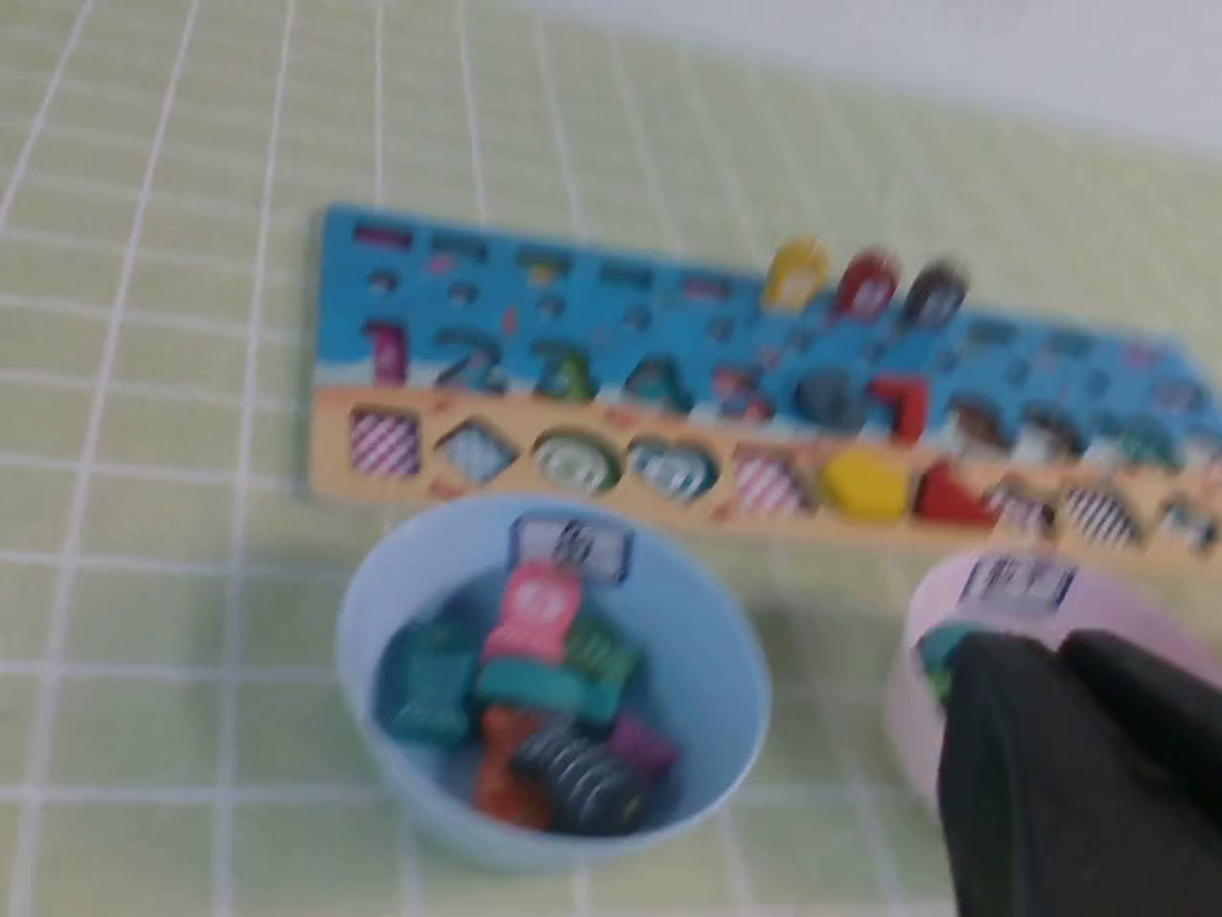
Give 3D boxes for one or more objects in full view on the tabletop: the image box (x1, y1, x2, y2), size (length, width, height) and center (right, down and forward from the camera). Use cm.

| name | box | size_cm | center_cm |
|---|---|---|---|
| light blue bowl | [336, 495, 771, 871] | [11.4, 11.2, 4.6] | [-2.1, 6.8, 33.4] |

